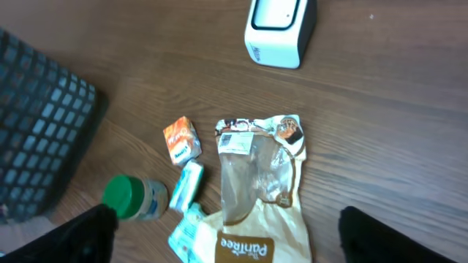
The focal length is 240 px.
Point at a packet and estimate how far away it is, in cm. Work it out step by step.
Location: (183, 142)
Edges: (167, 146), (196, 135)
Apparent size = sqrt((196 - 167)^2 + (146 - 135)^2) = 31 px
True size: about 5.5 cm
Depth = focal length * true size / apparent size = 240 * 5.5 / 31 = 42.6 cm
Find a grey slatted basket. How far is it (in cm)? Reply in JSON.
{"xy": [53, 105], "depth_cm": 48.1}
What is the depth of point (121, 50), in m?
0.66
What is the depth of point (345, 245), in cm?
9.0
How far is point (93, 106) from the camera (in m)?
0.56
